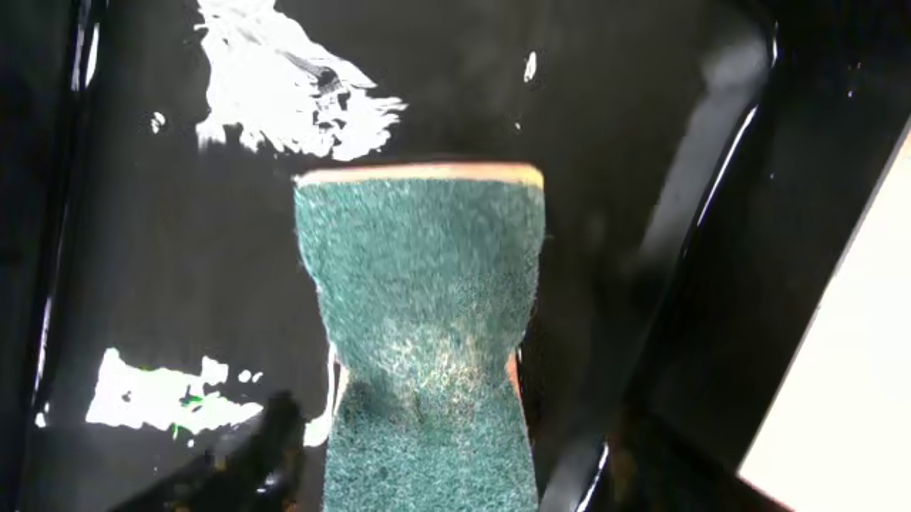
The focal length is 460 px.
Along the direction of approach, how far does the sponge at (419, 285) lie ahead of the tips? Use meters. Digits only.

0.018

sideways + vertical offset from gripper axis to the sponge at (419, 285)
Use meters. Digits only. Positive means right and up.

-0.007, 0.022

